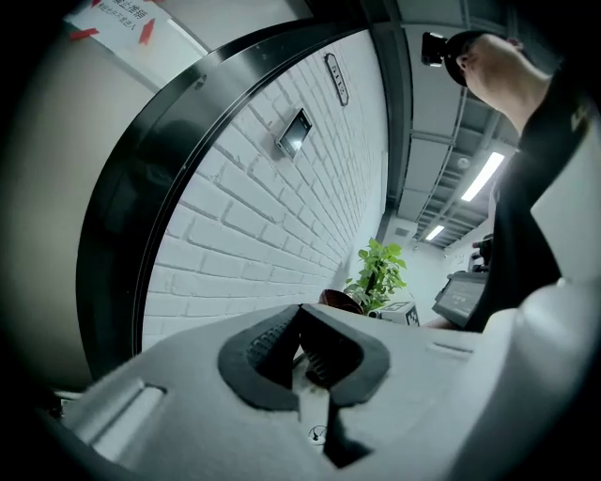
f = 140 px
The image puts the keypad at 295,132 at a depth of 34.3 cm.
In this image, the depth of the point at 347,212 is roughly 100.5 cm.
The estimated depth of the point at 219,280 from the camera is 33.0 cm.
